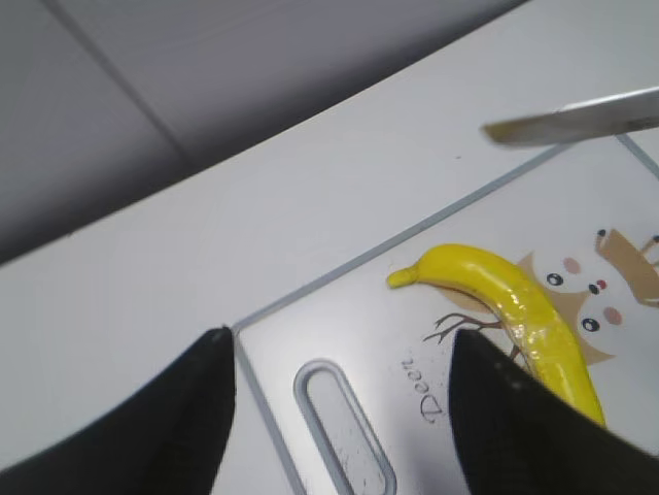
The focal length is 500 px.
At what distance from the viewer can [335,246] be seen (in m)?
0.415

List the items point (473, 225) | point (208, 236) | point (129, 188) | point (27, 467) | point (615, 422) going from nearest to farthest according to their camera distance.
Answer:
point (27, 467) < point (615, 422) < point (473, 225) < point (208, 236) < point (129, 188)

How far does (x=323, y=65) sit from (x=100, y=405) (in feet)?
1.130

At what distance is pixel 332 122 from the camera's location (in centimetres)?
46.0

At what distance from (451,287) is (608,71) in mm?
242

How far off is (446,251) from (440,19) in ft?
0.837

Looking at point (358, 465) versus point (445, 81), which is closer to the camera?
point (358, 465)

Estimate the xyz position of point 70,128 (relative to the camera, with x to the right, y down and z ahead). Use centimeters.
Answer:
(-20.6, -8.1, 40.0)

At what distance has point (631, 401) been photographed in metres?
0.343

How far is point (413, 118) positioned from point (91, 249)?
30.7 cm

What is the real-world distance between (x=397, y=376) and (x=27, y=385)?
0.296 metres

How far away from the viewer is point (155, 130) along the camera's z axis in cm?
44.2

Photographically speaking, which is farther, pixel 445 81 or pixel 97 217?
pixel 97 217

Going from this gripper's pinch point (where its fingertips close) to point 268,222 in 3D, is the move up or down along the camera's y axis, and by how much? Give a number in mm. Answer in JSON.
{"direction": "up", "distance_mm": 41}

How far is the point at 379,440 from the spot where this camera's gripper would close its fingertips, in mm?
261

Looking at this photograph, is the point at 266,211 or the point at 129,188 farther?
the point at 129,188

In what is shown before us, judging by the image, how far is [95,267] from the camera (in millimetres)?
440

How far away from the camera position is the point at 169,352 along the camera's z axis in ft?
1.322

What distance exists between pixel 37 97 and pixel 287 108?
0.215 m

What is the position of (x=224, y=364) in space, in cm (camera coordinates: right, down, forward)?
(-2.3, 2.8, 10.8)

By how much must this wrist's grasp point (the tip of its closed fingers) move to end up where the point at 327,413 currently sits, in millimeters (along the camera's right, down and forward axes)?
(-6, 99, 248)

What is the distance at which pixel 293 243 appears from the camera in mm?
422

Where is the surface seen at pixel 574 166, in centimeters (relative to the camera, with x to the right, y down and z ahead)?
(19.3, -5.2, 40.7)

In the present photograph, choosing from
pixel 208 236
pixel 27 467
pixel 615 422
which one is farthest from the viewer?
pixel 208 236

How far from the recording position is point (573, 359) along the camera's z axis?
1.071ft

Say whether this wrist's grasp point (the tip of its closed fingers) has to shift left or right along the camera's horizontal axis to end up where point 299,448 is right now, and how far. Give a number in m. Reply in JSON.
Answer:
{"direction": "left", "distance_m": 0.026}

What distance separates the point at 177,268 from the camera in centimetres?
42.9
